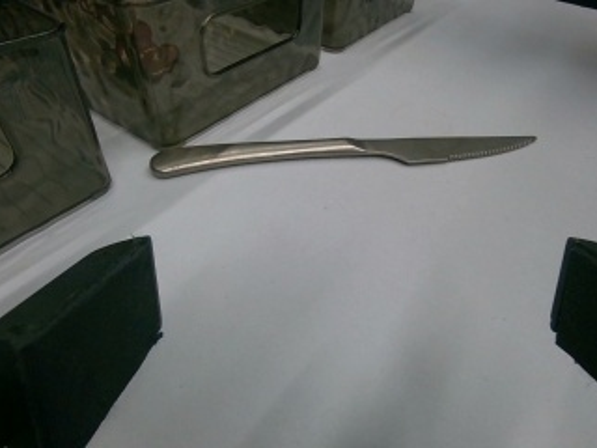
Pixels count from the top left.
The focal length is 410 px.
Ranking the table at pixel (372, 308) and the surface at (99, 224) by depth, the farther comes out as the surface at (99, 224).
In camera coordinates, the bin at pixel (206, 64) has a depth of 21.3 cm.
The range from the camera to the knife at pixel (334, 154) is 22.8 cm.
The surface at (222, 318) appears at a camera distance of 15.7 cm.
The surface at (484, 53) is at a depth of 34.1 cm.
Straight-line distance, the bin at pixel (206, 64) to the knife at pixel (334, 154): 8.3 cm.
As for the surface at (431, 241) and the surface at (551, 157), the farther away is the surface at (551, 157).
